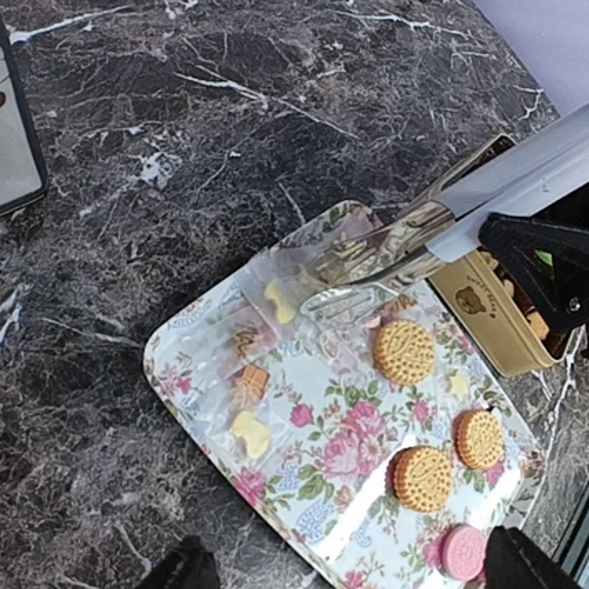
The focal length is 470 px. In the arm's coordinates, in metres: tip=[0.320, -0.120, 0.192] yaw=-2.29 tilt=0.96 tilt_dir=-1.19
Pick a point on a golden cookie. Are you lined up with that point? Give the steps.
Golden cookie: at (404, 345)
Going straight down, the gripper lands at: (175, 516)
Offset right in the picture ≈ 0.149 m
Offset up in the picture ≈ 0.120 m
Picture right, in the arm's axes = (cos(yaw), sin(yaw)) = (cos(-2.29), sin(-2.29)) = (-0.659, -0.752)
Picture up, in the arm's axes = (-sin(yaw), cos(yaw)) = (0.752, -0.659)
Move = offset right × picture right + offset up × picture up = 0.149 × (-0.659, -0.752) + 0.120 × (0.752, -0.659) = (-0.008, -0.191) m
Target = tip + move = (0.320, -0.120) + (-0.008, -0.191) = (0.312, -0.311) m
Distance to move = √((-0.008)² + (-0.191)²) = 0.191 m
Lined up (within 0.02 m)? 0.191 ≥ 0.02, so no
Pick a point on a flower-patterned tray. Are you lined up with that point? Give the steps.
Flower-patterned tray: at (337, 418)
Going straight down, the gripper lands at: (175, 516)
Offset right in the picture ≈ 0.101 m
Offset up in the picture ≈ 0.066 m
Picture right, in the arm's axes = (cos(yaw), sin(yaw)) = (cos(-2.29), sin(-2.29)) = (-0.659, -0.752)
Picture up, in the arm's axes = (-sin(yaw), cos(yaw)) = (0.752, -0.659)
Move = offset right × picture right + offset up × picture up = 0.101 × (-0.659, -0.752) + 0.066 × (0.752, -0.659) = (-0.017, -0.119) m
Target = tip + move = (0.320, -0.120) + (-0.017, -0.119) = (0.303, -0.239) m
Distance to move = √((-0.017)² + (-0.119)²) = 0.120 m
Lined up (within 0.02 m)? 0.120 ≥ 0.02, so no
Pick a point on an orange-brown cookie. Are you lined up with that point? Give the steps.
Orange-brown cookie: at (479, 429)
Going straight down, the gripper lands at: (175, 516)
Offset right in the picture ≈ 0.225 m
Offset up in the picture ≈ 0.063 m
Picture right, in the arm's axes = (cos(yaw), sin(yaw)) = (cos(-2.29), sin(-2.29)) = (-0.659, -0.752)
Picture up, in the arm's axes = (-sin(yaw), cos(yaw)) = (0.752, -0.659)
Move = offset right × picture right + offset up × picture up = 0.225 × (-0.659, -0.752) + 0.063 × (0.752, -0.659) = (-0.101, -0.211) m
Target = tip + move = (0.320, -0.120) + (-0.101, -0.211) = (0.219, -0.331) m
Distance to move = √((-0.101)² + (-0.211)²) = 0.234 m
Lined up (within 0.02 m)? 0.234 ≥ 0.02, so no
